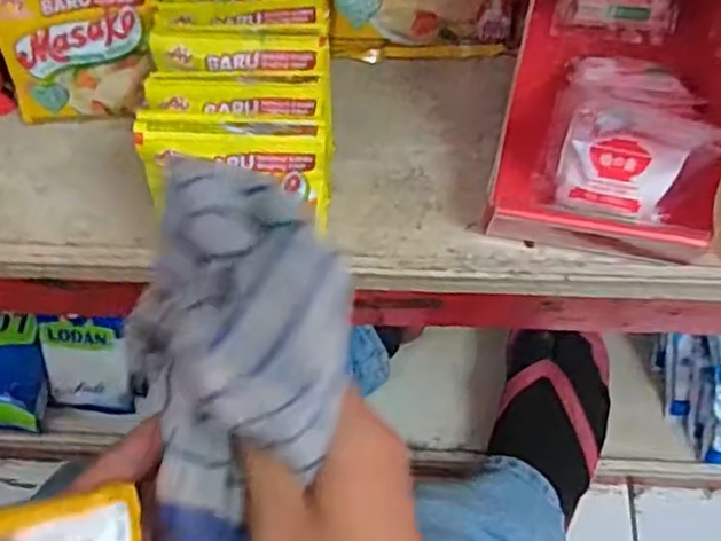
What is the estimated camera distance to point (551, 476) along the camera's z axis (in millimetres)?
713

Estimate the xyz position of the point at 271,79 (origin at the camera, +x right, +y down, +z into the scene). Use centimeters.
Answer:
(-4.3, -9.1, 36.5)

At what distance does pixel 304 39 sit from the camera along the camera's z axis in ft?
1.217

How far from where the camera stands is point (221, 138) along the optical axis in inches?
13.88

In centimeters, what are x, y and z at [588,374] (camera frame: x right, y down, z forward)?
(21.9, 10.1, 73.2)

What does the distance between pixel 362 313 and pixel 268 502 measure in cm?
18.2

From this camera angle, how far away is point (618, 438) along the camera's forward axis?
816mm

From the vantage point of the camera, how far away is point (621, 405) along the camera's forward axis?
0.812 metres

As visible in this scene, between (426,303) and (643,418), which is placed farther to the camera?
(643,418)

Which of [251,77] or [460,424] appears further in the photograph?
[460,424]

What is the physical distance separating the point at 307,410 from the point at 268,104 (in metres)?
0.177

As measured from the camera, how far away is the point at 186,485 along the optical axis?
240mm

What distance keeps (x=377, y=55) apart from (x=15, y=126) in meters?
0.216

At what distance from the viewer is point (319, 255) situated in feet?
0.813

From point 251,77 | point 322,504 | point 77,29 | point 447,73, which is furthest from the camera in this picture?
point 447,73

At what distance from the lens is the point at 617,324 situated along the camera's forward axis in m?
0.439

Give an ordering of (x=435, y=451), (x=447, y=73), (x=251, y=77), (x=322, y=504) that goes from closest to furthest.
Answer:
(x=322, y=504) → (x=251, y=77) → (x=447, y=73) → (x=435, y=451)

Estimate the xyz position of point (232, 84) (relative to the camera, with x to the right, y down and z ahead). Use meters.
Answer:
(-0.062, -0.089, 0.363)

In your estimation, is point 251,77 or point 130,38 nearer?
point 251,77

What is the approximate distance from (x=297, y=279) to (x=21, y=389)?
1.930ft

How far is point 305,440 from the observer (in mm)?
244

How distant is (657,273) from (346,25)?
0.731 feet

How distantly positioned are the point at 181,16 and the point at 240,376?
229 millimetres
